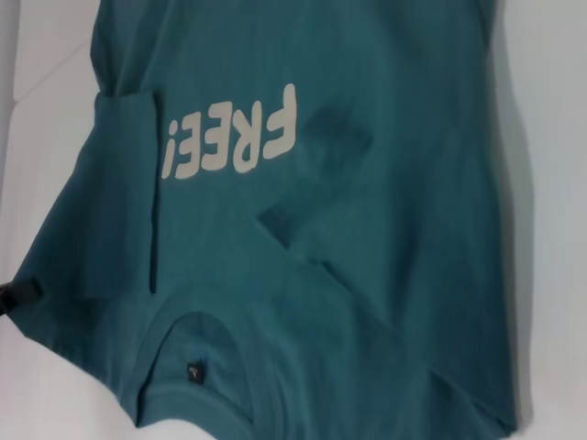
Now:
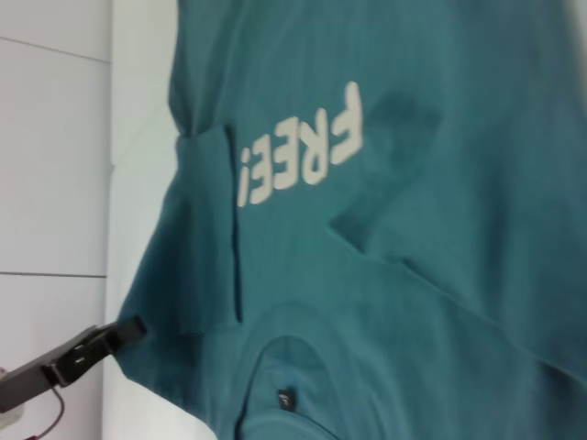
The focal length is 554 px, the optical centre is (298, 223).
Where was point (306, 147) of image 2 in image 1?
[239, 135]
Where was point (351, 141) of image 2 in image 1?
[285, 140]
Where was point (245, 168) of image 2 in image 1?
[172, 140]
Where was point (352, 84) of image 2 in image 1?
[291, 86]
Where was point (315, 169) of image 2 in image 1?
[245, 158]
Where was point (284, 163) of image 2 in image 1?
[215, 146]
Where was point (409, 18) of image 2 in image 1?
[353, 38]
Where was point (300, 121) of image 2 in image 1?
[235, 108]
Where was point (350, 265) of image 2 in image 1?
[272, 257]
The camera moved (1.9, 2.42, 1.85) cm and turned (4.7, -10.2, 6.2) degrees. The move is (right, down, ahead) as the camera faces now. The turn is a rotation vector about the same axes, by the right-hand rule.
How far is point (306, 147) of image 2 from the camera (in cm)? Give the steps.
Same point in image 1: (239, 135)
Lens distortion: small
Without the rotation = (239, 135) rotated by (-4.7, 10.2, -6.2) degrees = (331, 183)
Disparity in y = 183 - 147 = 36 px
Pixels from centre = 183 - 223 = -40 px
Depth = (focal length * move down - pixels from centre * move ahead) / disparity = (554 * 2.42 - (-40) * 1.85) / 36 = (1340.68 - (-74)) / 36 = 1414.68 / 36 = 39.3 cm
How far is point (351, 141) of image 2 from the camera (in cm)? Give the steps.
Same point in image 1: (285, 140)
Lens distortion: small
Without the rotation = (285, 140) rotated by (-4.7, 10.2, -6.2) degrees = (377, 182)
Disparity in y = 182 - 141 = 41 px
Pixels from centre = 182 - 223 = -41 px
Depth = (focal length * move down - pixels from centre * move ahead) / disparity = (554 * 2.42 - (-41) * 1.85) / 41 = (1340.68 - (-75.85)) / 41 = 1416.53 / 41 = 34.5 cm
